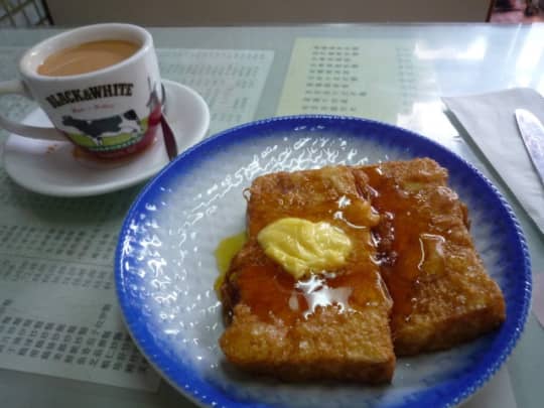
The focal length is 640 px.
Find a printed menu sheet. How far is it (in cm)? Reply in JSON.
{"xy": [356, 78], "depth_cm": 53.6}
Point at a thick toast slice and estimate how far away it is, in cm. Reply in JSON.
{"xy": [312, 303], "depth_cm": 31.3}
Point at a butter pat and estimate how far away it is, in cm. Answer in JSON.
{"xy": [304, 246], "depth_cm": 33.0}
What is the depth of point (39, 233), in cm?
40.2
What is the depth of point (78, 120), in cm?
40.4
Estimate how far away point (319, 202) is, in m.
0.360
